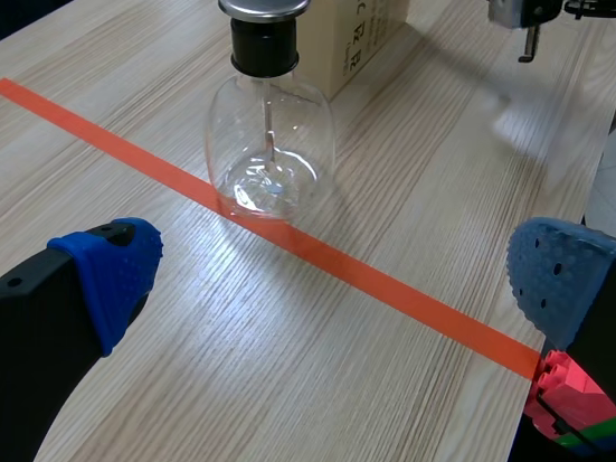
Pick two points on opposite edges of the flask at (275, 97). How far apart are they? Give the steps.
Physical size ≈ 7.3 cm
Endpoints: (214, 97), (324, 97)
Size in the image = 324 - 214 = 110 px
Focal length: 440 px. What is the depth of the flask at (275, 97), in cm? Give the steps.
Distance from the camera = focal length × physical size / size in the image = 440 × 7.3 / 110 = 29.2 cm
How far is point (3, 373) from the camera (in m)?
0.07
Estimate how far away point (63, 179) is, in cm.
35.5
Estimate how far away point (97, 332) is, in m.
0.09
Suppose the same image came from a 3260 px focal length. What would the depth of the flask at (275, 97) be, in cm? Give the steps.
Distance from the camera = focal length × physical size / size in the image = 3260 × 7.3 / 110 = 216.3 cm
